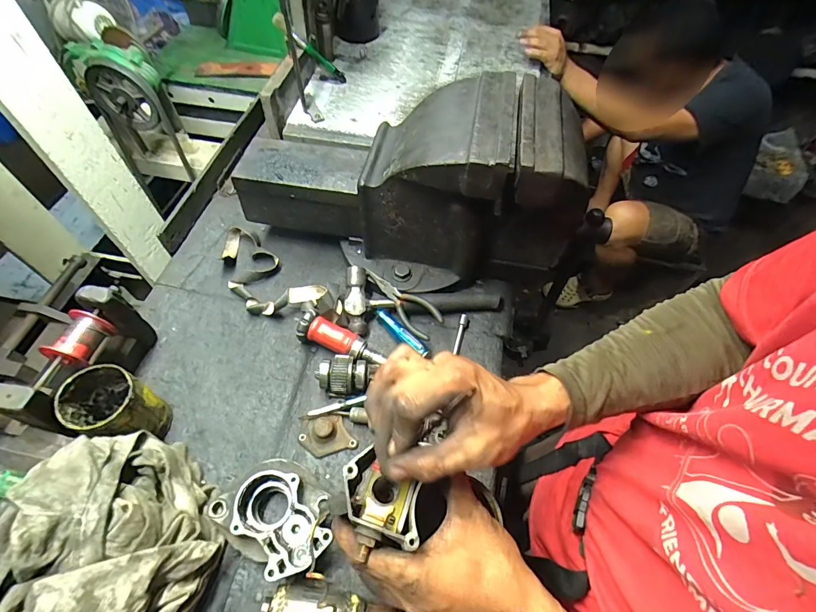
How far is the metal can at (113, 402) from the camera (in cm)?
48.0
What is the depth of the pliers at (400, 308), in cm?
61.1
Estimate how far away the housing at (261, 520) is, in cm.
45.3
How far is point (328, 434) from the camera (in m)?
0.515
